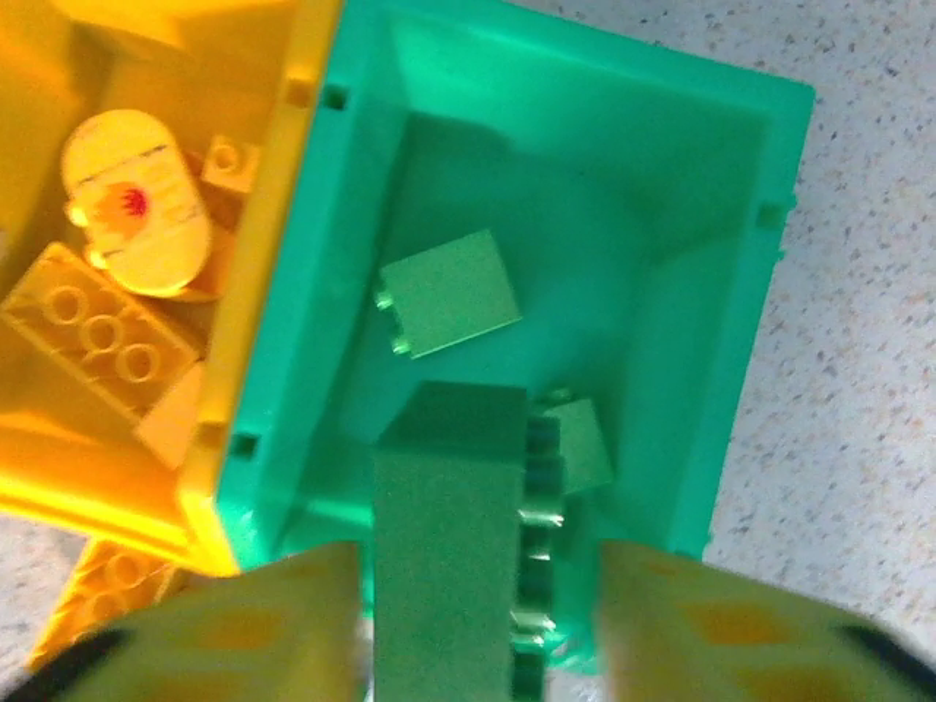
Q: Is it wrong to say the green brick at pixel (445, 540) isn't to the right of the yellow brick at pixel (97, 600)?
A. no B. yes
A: B
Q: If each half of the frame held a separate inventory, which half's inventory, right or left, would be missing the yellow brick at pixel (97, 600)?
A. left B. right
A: B
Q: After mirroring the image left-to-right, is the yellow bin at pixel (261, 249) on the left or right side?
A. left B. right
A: B
